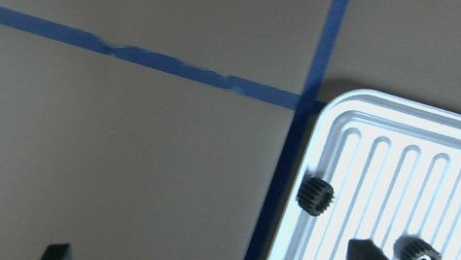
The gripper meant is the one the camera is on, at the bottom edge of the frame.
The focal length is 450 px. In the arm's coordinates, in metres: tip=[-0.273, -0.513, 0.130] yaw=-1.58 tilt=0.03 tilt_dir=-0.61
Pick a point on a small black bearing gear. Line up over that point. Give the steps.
Small black bearing gear: at (314, 196)
Where the gripper would land: (189, 162)
Gap right in the image ≈ 0.073 m
Gap up in the image ≈ -0.017 m
Image right, in the arm's axes = (cos(yaw), sin(yaw)) = (cos(-1.58), sin(-1.58)) = (-0.009, -1.000)
Image up, in the arm's axes = (-sin(yaw), cos(yaw)) = (1.000, -0.009)
Move = gap right * image right + gap up * image up = 0.073 * (-0.009, -1.000) + (-0.017) * (1.000, -0.009) = (-0.018, -0.073) m
New position = tip + move = (-0.273, -0.513) + (-0.018, -0.073) = (-0.291, -0.586) m
Distance to move = sqrt((-0.018)^2 + (-0.073)^2) = 0.075 m
Lined up to begin with (within 0.02 m)? 0.075 >= 0.02, so no
